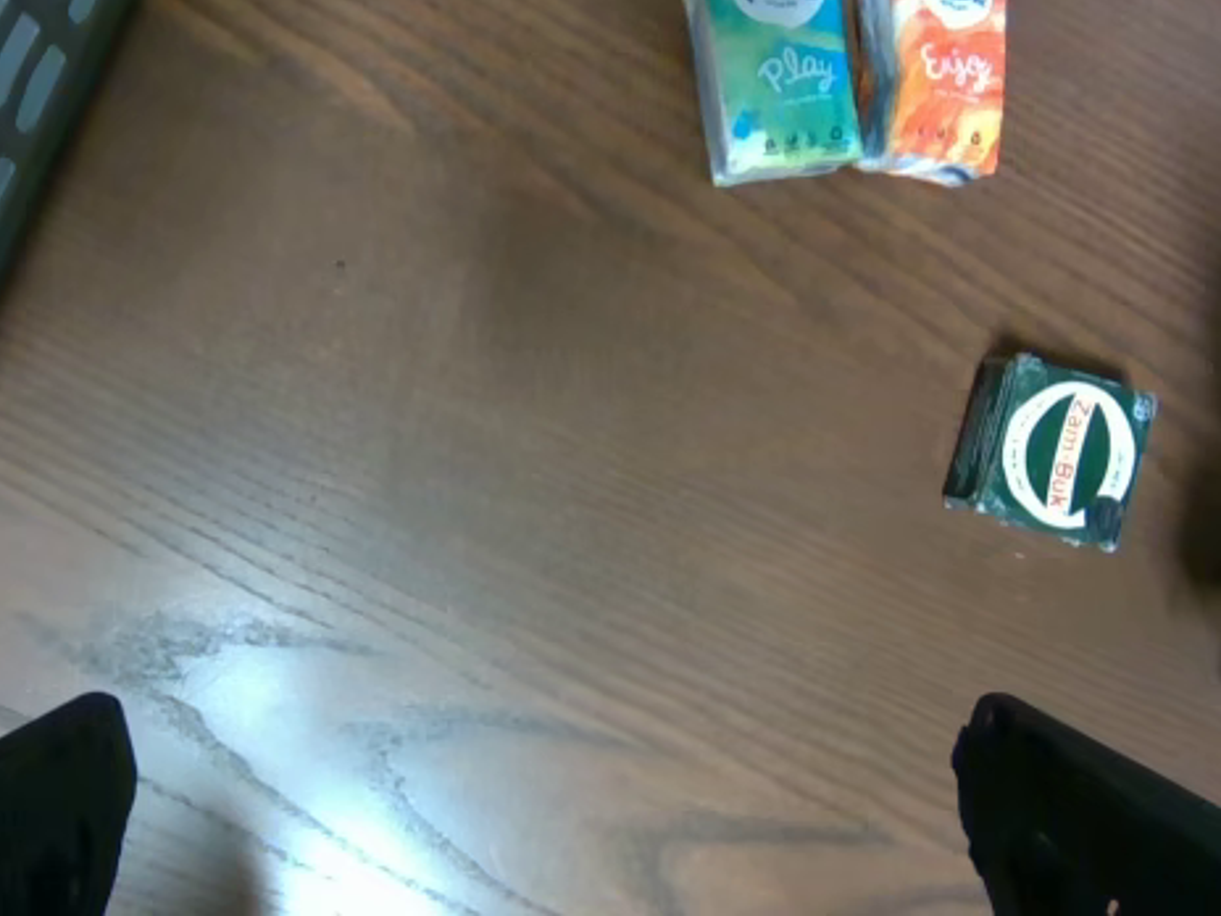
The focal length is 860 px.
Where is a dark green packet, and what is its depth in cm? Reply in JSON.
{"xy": [1043, 472], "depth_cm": 32.3}
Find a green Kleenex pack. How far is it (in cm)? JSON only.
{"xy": [769, 19], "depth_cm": 29.9}
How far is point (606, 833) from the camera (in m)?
0.333
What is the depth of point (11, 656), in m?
0.306
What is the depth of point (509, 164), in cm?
32.1
